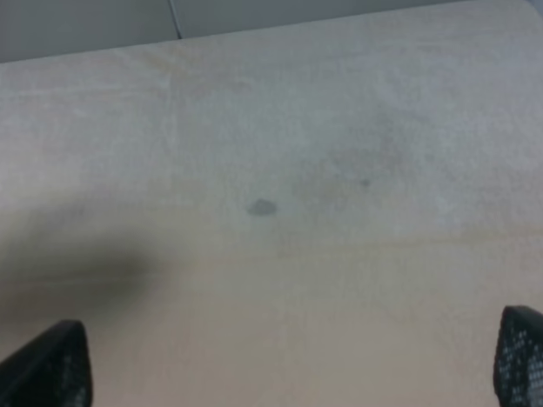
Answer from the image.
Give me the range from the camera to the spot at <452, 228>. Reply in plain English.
The spot at <452, 228> sits 17.1 inches from the camera.
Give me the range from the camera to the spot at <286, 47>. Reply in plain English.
The spot at <286, 47> sits 24.9 inches from the camera.
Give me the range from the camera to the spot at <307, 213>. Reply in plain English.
The spot at <307, 213> sits 18.1 inches from the camera.
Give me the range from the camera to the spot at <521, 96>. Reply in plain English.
The spot at <521, 96> sits 21.0 inches from the camera.
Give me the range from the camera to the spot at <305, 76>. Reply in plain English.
The spot at <305, 76> sits 23.2 inches from the camera.
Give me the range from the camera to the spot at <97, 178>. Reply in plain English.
The spot at <97, 178> sits 20.2 inches from the camera.
